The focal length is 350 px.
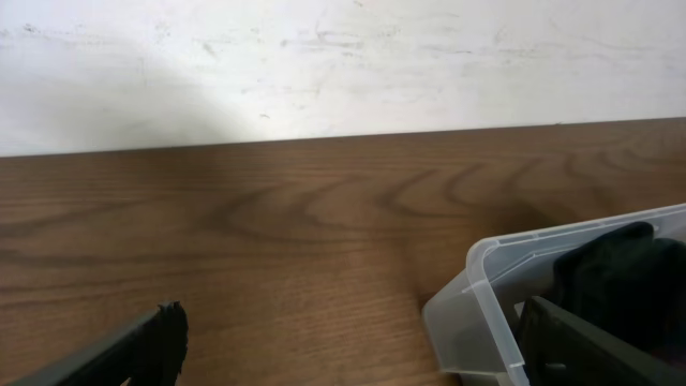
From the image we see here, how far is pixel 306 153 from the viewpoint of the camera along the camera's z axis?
1.445ft

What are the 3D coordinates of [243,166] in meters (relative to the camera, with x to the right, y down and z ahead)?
(-0.121, -0.032, 0.409)

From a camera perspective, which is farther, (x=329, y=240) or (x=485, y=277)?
(x=329, y=240)

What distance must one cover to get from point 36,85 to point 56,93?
14 millimetres

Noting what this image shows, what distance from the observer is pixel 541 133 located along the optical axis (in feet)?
1.90

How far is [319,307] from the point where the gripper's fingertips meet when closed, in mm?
266

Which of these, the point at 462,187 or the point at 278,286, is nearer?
the point at 278,286

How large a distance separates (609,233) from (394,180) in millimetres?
232

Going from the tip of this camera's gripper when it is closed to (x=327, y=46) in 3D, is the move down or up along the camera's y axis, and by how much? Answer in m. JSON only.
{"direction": "up", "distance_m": 0.177}

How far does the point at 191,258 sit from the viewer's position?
0.34 metres

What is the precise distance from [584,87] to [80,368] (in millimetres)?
646

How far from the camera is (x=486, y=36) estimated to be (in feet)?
1.26

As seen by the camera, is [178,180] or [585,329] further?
[178,180]

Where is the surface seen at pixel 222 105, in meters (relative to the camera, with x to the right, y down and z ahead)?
(-0.132, -0.093, 0.368)

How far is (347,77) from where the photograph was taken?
381 millimetres

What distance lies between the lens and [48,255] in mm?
313

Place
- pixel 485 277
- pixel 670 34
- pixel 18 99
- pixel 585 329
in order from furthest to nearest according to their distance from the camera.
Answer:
pixel 670 34 > pixel 18 99 > pixel 485 277 > pixel 585 329

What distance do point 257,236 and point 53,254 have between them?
18.3cm

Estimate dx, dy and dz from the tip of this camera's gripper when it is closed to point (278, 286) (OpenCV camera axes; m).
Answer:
(-0.067, 0.060, 0.253)

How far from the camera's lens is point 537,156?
547 millimetres

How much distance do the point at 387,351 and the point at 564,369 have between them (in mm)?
294

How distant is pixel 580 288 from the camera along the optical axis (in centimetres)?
32.3

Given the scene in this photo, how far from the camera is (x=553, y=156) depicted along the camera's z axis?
0.56m

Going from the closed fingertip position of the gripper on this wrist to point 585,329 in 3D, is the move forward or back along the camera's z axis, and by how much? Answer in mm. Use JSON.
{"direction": "back", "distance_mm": 22}

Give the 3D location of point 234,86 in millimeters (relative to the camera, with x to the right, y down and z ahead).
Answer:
(-114, -109, 351)

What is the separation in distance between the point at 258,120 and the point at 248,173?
0.06 m

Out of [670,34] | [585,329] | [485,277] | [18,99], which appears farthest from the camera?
[670,34]
